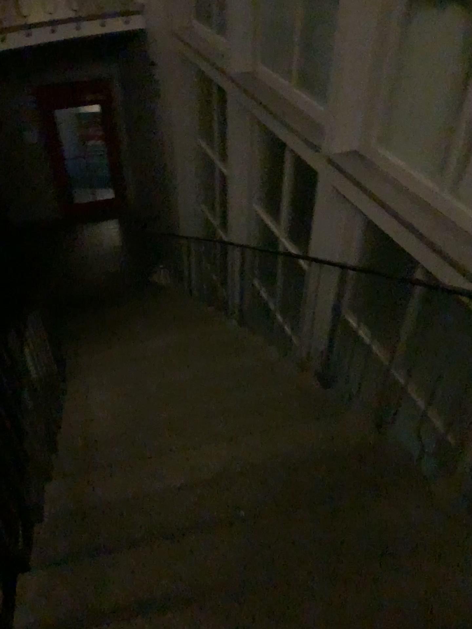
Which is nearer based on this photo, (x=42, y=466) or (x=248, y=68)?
(x=42, y=466)

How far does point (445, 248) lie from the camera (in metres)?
2.36

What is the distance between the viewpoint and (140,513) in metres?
2.13

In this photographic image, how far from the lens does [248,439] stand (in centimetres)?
263

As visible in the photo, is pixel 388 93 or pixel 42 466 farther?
pixel 388 93

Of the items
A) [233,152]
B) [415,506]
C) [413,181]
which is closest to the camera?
[415,506]

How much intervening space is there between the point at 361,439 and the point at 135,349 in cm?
257

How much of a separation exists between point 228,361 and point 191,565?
2261mm

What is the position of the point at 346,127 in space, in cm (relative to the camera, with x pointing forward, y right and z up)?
(297, 64, 103)

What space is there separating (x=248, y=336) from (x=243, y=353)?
0.49 metres

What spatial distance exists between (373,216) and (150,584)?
1.96 metres

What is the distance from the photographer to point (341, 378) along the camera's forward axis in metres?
3.07

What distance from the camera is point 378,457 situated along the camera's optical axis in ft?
7.85

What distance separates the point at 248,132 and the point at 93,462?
10.4 feet

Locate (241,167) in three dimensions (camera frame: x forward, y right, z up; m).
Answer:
(4.80, 0.05, 1.30)

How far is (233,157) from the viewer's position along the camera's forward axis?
191 inches

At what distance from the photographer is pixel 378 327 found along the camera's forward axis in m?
3.59

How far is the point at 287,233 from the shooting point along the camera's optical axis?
434cm

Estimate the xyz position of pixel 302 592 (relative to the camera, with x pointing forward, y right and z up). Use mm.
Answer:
(1575, 204, -861)

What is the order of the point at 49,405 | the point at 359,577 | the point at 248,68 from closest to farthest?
the point at 359,577, the point at 49,405, the point at 248,68

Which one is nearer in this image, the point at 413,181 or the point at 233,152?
the point at 413,181

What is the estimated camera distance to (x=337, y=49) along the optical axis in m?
2.77

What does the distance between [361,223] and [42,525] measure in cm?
251
